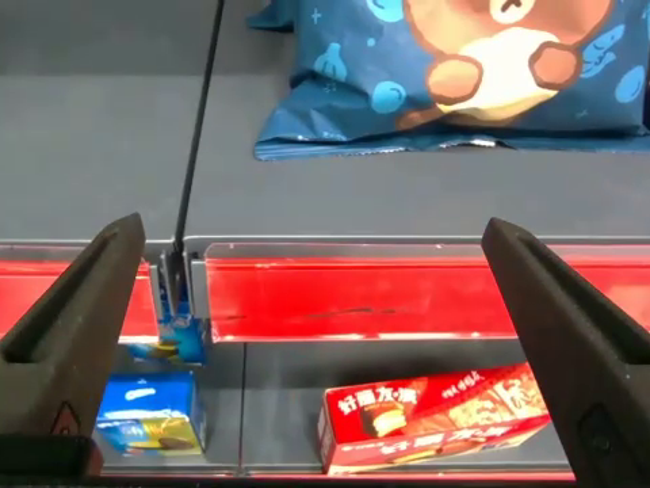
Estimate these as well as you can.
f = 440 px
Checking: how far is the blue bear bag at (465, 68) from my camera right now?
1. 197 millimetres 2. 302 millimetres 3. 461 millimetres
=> 1. 197 millimetres
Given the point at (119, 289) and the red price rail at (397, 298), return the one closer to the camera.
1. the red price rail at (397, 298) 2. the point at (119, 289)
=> 2. the point at (119, 289)
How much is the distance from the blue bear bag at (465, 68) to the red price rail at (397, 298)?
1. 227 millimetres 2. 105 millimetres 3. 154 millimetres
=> 2. 105 millimetres
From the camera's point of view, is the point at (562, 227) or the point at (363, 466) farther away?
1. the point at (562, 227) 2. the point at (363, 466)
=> 2. the point at (363, 466)
